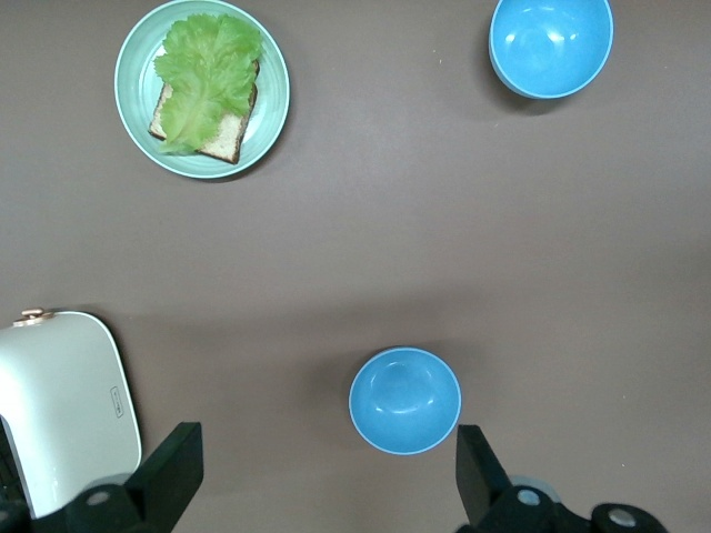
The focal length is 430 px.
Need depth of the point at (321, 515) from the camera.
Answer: Approximately 58.8 cm.
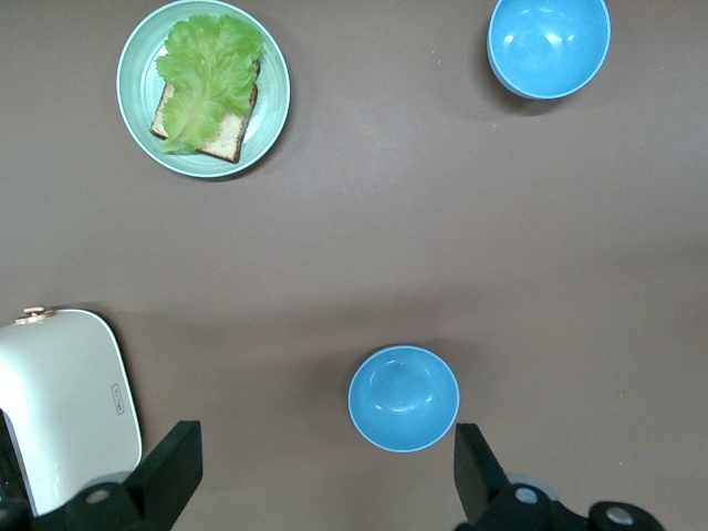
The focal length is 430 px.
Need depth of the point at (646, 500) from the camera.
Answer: Approximately 59.3 cm.
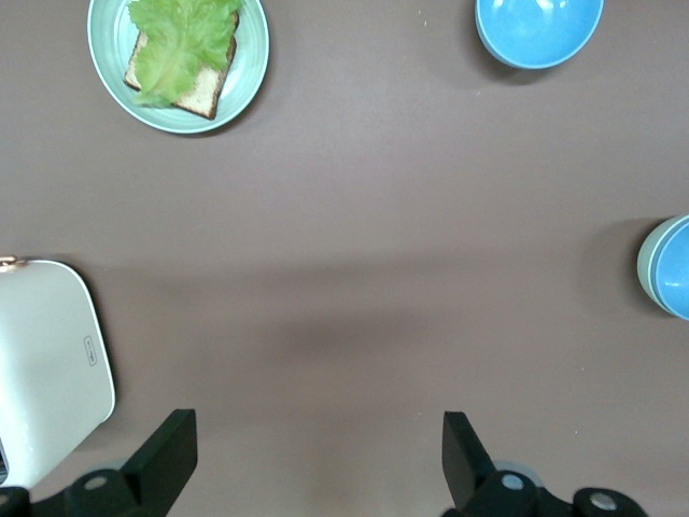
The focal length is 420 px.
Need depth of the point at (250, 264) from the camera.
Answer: Approximately 53.5 cm.
